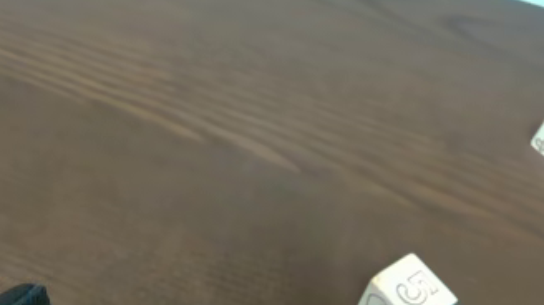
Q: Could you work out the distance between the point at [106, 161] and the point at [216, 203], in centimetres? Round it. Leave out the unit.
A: 7
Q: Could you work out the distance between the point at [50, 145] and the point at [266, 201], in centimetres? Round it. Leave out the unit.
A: 13
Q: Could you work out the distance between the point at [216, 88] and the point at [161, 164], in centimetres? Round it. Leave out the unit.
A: 8
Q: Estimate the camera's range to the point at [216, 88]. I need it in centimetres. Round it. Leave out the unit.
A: 37
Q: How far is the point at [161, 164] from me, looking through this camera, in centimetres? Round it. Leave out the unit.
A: 31
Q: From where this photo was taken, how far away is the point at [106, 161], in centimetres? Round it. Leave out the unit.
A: 31
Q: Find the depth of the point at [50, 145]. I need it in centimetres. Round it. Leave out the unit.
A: 31
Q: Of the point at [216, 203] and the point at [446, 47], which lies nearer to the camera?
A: point at [216, 203]
